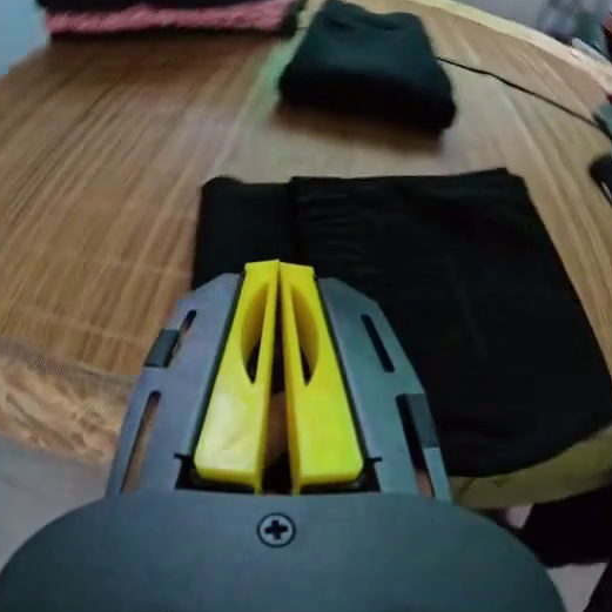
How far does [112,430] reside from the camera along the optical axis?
30.7 centimetres

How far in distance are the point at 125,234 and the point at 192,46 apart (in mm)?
638

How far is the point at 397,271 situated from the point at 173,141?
1.342ft

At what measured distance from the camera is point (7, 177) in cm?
39.6

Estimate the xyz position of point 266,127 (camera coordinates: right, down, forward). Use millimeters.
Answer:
(-65, -307, 516)

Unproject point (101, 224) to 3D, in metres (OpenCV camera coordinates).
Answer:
(-0.275, -0.106, 0.383)

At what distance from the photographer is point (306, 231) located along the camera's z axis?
380 mm

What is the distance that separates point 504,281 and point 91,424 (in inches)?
20.71

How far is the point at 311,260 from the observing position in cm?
36.5

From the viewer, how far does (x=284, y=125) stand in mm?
523

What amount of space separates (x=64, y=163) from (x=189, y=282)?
34.3 centimetres

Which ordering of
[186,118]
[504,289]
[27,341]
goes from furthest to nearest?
[186,118]
[504,289]
[27,341]

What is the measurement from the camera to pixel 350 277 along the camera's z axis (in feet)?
1.189

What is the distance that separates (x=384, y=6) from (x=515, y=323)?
56.12 inches

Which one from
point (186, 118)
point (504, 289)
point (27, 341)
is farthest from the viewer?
point (186, 118)

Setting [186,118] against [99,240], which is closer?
[99,240]

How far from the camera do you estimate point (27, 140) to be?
440 millimetres

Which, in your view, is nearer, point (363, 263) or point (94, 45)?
point (363, 263)

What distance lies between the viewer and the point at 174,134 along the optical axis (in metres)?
0.482

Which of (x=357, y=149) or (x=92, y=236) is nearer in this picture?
(x=92, y=236)

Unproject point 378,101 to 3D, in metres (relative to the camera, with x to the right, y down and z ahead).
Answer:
(0.142, -0.370, 0.530)

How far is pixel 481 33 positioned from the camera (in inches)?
41.38

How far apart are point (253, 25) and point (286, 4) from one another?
0.127 metres
